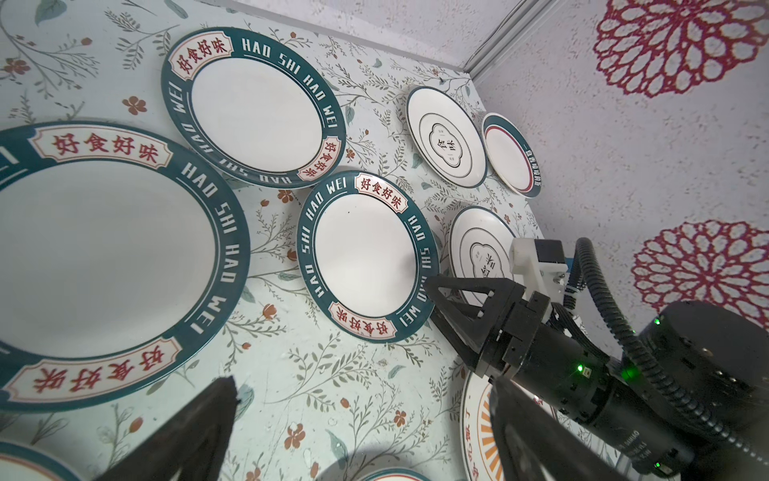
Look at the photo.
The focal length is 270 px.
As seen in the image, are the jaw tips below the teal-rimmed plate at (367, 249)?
yes
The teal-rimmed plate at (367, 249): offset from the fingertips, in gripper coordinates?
right: 0.4 inches, down: 2.4 inches, forward: 8.2 inches
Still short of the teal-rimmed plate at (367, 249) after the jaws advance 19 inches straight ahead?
no
